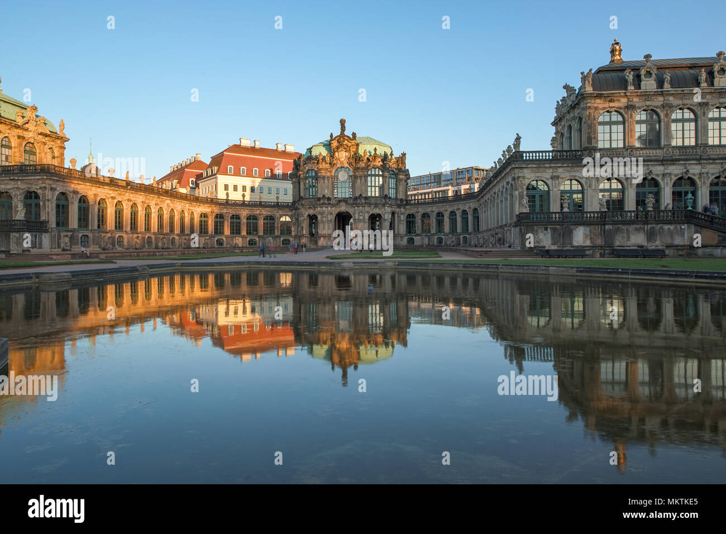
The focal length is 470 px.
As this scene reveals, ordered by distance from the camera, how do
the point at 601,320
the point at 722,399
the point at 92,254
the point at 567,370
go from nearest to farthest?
the point at 722,399 < the point at 567,370 < the point at 601,320 < the point at 92,254

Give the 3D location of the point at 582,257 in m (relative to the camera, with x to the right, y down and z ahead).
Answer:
(17.64, -0.74, 37.88)

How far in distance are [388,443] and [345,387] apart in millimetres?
2073

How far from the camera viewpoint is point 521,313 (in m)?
13.8

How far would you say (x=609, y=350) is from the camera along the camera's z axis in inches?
354

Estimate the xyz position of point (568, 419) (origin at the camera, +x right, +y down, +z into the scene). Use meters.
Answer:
(2.52, 1.87, 5.77)

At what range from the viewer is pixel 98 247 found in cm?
5688

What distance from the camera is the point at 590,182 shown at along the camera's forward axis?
4681cm

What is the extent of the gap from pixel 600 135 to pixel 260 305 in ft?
150

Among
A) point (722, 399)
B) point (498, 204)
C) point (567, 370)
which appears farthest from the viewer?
point (498, 204)

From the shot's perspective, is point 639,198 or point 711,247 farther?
point 639,198

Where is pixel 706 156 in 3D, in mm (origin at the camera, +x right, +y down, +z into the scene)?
(34519, -11094, 47344)

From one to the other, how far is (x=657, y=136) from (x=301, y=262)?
39315 mm

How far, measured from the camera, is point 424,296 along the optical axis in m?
18.7

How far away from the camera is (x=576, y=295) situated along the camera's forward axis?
17922 millimetres

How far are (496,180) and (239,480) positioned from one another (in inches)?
2166

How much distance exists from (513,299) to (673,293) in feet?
21.4

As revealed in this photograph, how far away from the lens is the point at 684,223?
40594mm

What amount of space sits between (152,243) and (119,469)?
68.8 m

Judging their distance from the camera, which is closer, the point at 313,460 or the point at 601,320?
the point at 313,460

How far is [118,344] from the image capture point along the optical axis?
10117 millimetres

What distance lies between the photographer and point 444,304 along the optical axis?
54.3 ft
